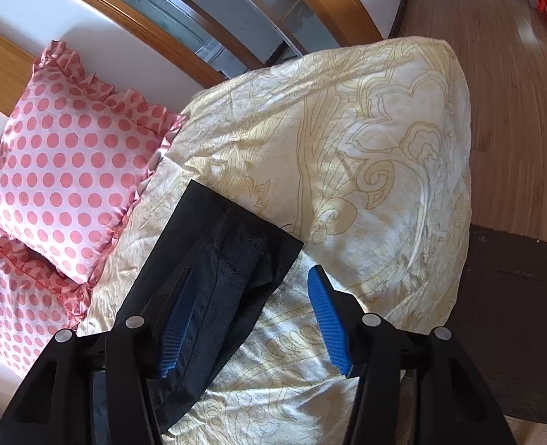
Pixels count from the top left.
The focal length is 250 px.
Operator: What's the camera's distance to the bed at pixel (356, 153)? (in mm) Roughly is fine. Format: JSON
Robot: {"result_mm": 153}
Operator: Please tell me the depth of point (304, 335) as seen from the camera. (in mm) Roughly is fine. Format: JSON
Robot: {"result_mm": 125}
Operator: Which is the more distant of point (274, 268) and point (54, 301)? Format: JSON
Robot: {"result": "point (54, 301)"}
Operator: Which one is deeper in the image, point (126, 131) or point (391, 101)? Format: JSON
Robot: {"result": "point (126, 131)"}
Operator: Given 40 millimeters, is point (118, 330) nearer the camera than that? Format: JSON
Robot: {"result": false}
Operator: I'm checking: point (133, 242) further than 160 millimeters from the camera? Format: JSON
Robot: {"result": true}
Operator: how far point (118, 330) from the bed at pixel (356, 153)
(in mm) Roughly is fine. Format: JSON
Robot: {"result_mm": 157}
